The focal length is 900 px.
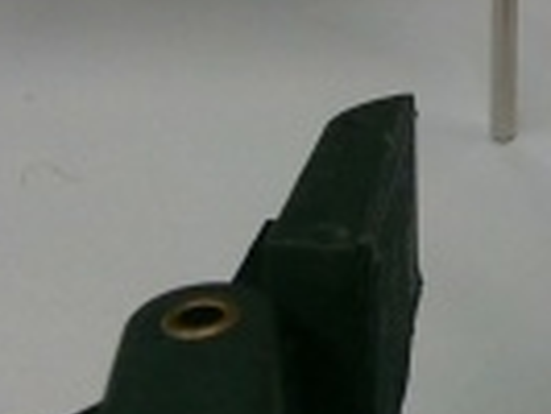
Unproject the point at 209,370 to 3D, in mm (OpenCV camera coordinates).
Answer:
(-4, 11, 67)

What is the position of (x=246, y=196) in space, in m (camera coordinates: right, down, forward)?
(-0.006, -0.003, 0.220)

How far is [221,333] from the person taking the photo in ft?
0.232

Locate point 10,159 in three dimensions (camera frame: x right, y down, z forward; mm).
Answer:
(-64, -13, 248)

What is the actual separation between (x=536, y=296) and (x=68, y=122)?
0.134 meters

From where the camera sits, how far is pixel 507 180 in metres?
0.204

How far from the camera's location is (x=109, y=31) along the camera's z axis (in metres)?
0.277

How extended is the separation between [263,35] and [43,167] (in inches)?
2.62

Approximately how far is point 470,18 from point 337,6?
0.040 meters

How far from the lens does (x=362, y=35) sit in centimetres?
25.0

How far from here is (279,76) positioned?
0.246m

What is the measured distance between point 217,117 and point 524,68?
0.080 metres

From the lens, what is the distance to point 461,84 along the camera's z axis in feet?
0.749

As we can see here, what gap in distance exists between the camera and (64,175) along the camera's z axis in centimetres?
24.0

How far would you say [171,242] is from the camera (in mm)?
217

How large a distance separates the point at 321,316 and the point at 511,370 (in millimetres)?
110

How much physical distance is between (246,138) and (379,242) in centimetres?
16.0

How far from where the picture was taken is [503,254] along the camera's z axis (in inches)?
7.53
